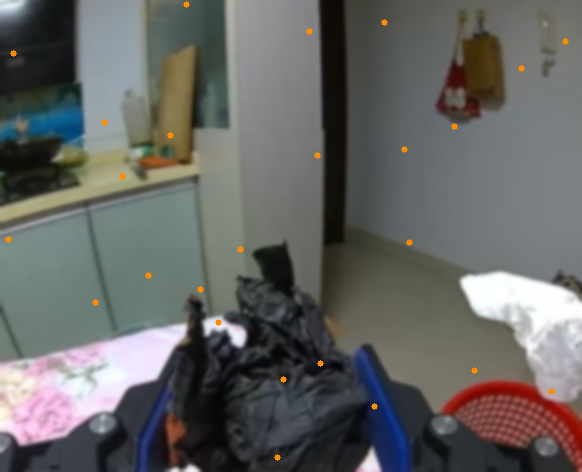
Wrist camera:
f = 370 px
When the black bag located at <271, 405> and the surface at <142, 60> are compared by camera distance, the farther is the surface at <142, 60>.
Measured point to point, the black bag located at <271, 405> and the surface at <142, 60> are 1.76 m apart.
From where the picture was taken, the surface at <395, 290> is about 1.96 m away.
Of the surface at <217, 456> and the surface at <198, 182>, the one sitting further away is the surface at <198, 182>.
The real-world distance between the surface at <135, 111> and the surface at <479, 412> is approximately 1.59 m.
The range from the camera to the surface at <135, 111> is 1.43 m.
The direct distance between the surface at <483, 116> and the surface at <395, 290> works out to 1.09 m.
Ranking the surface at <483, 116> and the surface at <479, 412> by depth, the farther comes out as the surface at <483, 116>.
